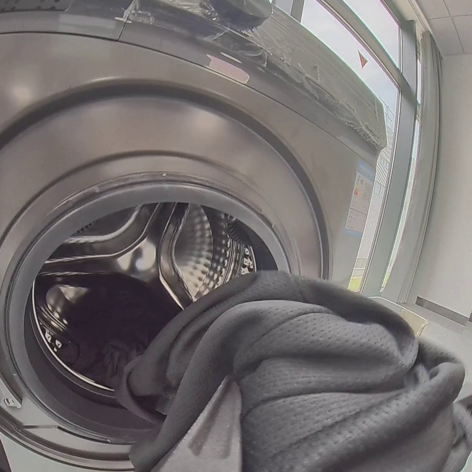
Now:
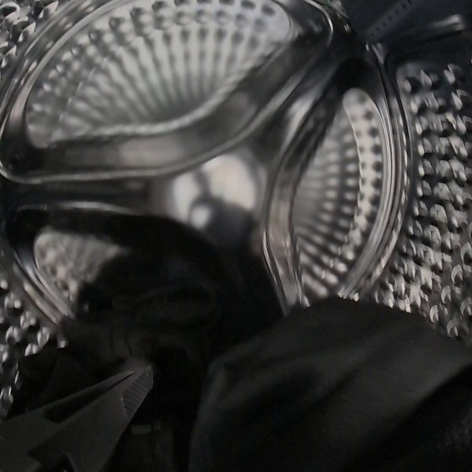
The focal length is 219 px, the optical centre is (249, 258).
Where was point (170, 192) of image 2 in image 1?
[116, 262]
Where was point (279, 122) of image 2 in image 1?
[158, 225]
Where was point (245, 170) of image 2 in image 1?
[146, 248]
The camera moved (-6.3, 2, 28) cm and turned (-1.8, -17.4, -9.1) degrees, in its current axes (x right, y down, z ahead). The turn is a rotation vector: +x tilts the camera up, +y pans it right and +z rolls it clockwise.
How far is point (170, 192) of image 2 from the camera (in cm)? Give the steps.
Same point in image 1: (116, 262)
Lens distortion: too large to triangulate
Estimated depth ≈ 17.6 cm
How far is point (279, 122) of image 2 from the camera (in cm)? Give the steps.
Same point in image 1: (158, 225)
Lens distortion: too large to triangulate
Estimated depth ≈ 17.2 cm
